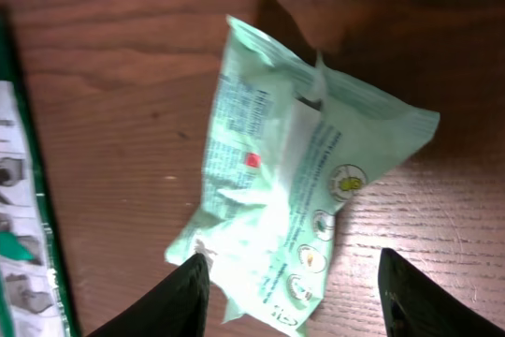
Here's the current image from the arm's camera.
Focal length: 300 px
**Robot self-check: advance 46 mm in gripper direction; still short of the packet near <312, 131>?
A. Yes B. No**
B.

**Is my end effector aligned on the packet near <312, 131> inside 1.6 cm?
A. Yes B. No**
B.

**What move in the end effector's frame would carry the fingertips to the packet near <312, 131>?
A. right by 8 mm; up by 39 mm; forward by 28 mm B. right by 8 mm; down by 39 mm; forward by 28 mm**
A.

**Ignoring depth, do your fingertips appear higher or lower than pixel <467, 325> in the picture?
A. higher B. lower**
A.

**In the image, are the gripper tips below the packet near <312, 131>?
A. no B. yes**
B.

